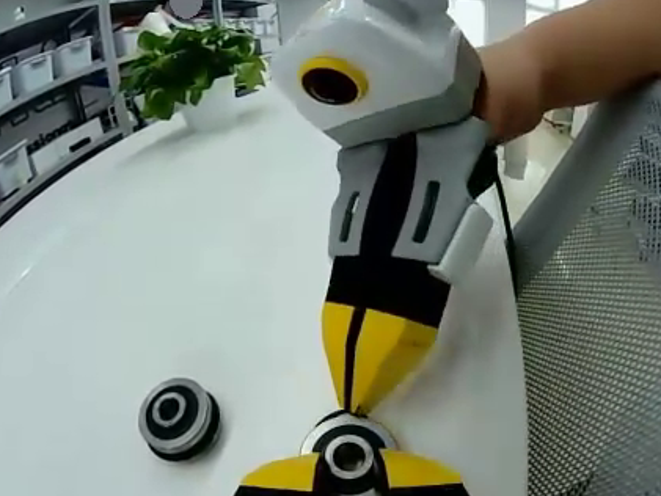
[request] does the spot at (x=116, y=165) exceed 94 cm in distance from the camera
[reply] No
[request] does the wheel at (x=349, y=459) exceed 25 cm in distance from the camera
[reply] No
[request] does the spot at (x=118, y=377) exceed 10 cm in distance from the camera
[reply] Yes
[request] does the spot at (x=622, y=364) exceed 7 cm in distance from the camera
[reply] Yes
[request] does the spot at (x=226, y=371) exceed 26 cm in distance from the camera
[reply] No
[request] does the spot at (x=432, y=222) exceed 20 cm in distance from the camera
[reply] No
